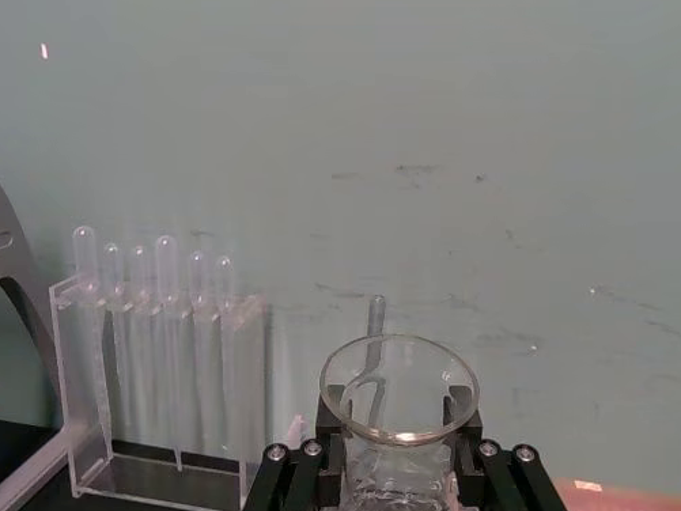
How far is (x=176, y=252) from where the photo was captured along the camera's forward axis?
399mm

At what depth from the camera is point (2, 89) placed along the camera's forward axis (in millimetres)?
458

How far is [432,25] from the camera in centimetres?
36.2

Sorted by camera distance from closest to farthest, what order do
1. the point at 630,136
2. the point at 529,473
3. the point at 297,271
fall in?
the point at 529,473
the point at 630,136
the point at 297,271

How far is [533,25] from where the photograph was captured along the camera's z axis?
34.8cm

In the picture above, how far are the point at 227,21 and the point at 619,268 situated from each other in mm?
343

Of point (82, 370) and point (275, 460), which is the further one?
point (82, 370)

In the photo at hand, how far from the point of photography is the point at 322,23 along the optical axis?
1.246 feet

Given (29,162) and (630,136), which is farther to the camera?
(29,162)

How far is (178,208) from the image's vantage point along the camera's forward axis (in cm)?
45.3

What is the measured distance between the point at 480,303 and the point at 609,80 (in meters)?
0.186

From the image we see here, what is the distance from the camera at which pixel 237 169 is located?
430 millimetres

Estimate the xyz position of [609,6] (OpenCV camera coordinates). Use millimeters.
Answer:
(176, -164, 334)

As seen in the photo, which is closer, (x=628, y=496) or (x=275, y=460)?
(x=275, y=460)

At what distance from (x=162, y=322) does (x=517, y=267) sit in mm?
307

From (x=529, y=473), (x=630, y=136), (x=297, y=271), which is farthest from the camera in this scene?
(x=297, y=271)

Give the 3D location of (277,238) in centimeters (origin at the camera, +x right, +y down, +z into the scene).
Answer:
(-5.0, -1.4, 44.0)

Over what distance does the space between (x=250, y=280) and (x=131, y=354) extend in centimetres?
14.3

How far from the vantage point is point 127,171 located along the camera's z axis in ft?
1.492

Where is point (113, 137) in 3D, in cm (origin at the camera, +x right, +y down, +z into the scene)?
(-18.7, -9.7, 44.8)

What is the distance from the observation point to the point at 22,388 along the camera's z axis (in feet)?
1.813

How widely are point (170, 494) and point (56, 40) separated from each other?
1.265ft

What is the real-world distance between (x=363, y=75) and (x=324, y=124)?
1.84 inches
